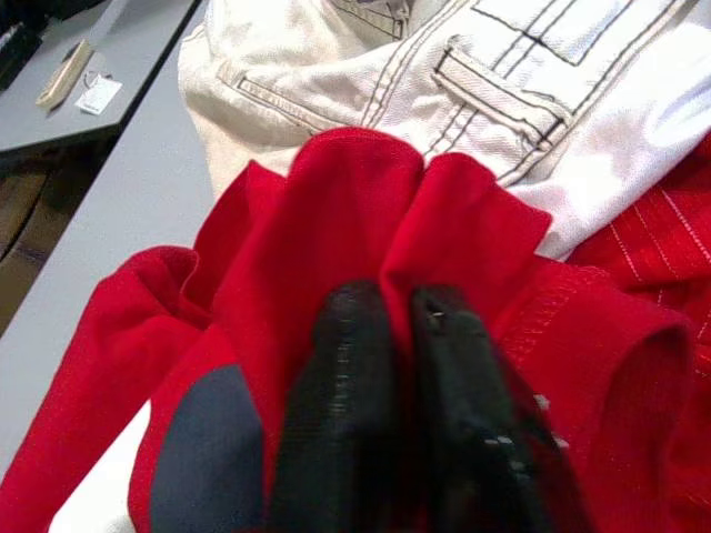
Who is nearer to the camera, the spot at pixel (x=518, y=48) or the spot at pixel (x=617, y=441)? the spot at pixel (x=617, y=441)
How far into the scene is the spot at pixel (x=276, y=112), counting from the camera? 0.248 m
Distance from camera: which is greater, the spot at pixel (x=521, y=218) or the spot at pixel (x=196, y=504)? the spot at pixel (x=521, y=218)
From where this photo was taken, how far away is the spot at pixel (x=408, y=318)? 0.087 m
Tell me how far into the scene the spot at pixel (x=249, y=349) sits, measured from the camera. 0.083 m
